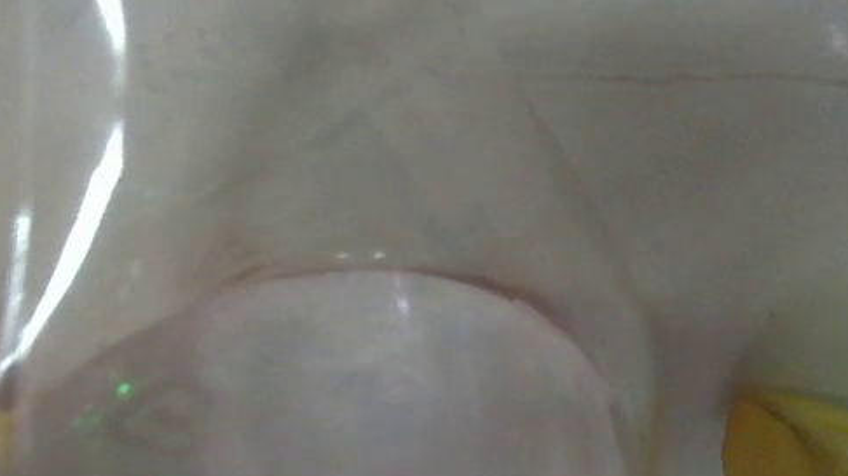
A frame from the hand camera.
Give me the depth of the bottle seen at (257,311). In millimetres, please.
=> 93 millimeters
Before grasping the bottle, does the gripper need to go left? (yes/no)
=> yes
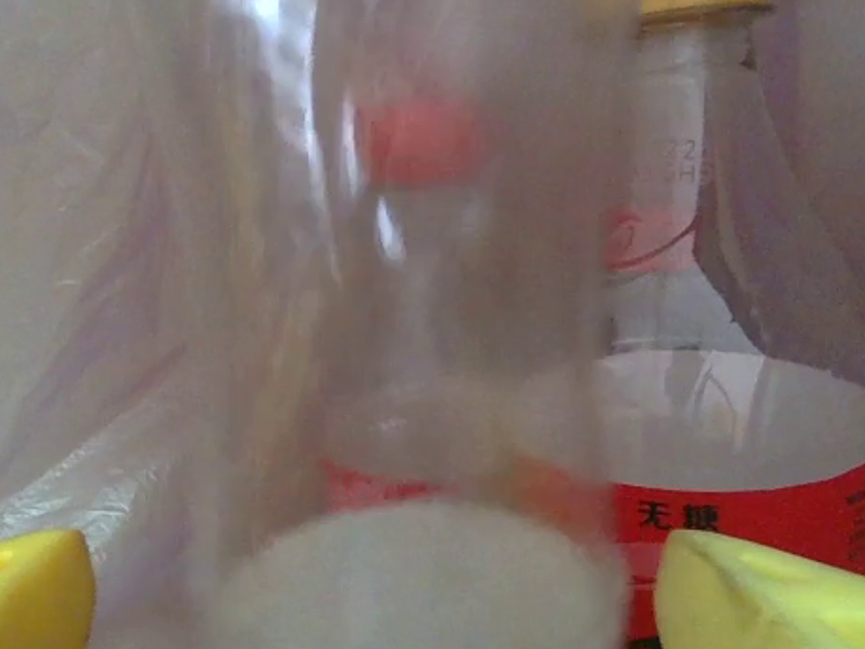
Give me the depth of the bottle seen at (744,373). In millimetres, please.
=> 123 millimeters
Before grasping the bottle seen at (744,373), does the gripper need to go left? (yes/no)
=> no
